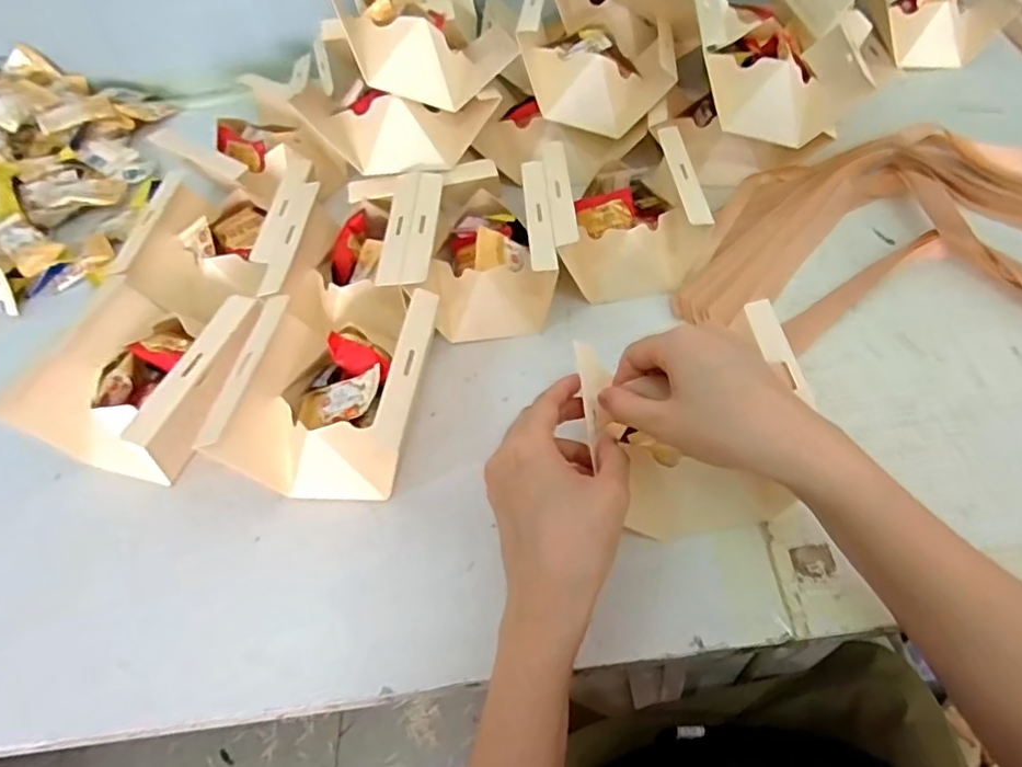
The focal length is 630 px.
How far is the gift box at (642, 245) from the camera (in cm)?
52.0
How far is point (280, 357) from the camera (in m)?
0.411
